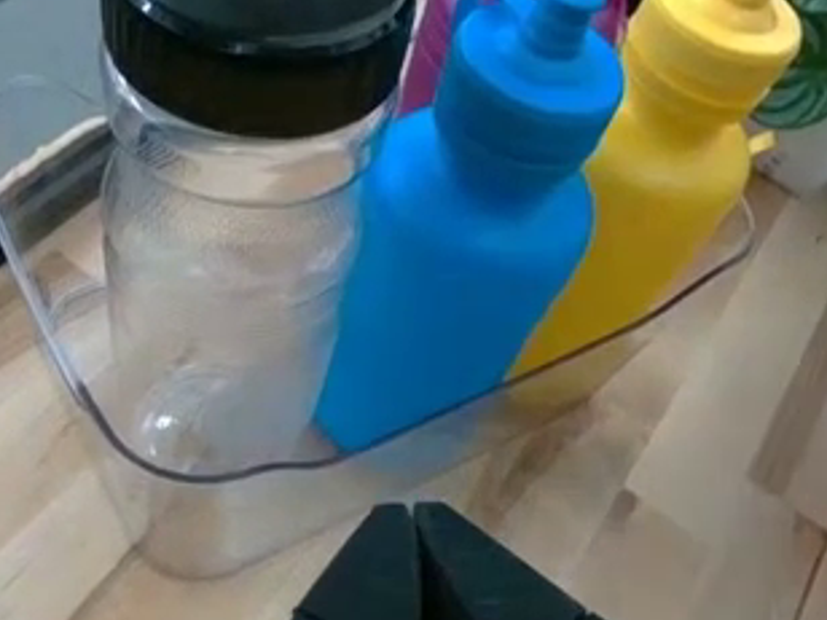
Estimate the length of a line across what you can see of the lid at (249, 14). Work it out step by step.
Actual size: about 6.3 cm
Endpoints: (103, 14), (412, 14)
Size in the image = 412 - 103 = 309 px
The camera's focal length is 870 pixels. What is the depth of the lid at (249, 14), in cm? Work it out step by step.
Depth = focal length * actual size / size in the image = 870 * 6.3 / 309 = 17.7 cm
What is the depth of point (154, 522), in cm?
30.6
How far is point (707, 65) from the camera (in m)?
0.25
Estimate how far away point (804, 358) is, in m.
0.43
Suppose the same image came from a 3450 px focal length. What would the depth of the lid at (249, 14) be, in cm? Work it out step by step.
Depth = focal length * actual size / size in the image = 3450 * 6.3 / 309 = 70.3 cm
